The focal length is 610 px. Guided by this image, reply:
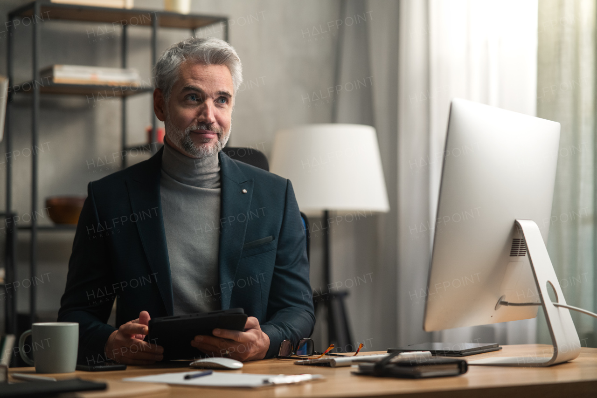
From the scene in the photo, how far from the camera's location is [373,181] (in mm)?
2951

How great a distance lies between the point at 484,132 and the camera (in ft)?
3.97

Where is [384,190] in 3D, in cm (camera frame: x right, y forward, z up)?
(42, 300, 4)

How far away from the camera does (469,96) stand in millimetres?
2752

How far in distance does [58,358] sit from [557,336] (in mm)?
969

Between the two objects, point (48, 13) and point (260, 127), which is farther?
point (260, 127)

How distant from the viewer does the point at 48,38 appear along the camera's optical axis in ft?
10.0

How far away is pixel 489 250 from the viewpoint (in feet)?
4.08

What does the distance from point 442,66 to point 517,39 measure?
48 centimetres

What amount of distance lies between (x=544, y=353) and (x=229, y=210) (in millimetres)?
856

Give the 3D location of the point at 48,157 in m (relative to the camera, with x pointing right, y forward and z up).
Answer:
(-1.24, 3.02, 0.21)

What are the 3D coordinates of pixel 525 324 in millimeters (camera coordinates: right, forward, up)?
(888, 2371, -491)

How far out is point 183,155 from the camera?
1.67m

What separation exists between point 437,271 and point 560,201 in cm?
123

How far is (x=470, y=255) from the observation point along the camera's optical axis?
3.99 feet

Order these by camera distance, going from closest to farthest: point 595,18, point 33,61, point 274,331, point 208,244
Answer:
1. point 274,331
2. point 208,244
3. point 595,18
4. point 33,61

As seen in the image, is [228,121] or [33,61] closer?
[228,121]

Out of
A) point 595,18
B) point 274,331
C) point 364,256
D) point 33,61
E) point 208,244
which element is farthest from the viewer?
point 364,256

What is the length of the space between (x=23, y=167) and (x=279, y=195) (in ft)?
5.83

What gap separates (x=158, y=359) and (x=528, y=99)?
5.99 feet

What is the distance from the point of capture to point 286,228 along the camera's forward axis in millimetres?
1702

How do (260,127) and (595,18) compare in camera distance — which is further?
(260,127)

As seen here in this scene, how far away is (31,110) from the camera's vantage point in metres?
2.99
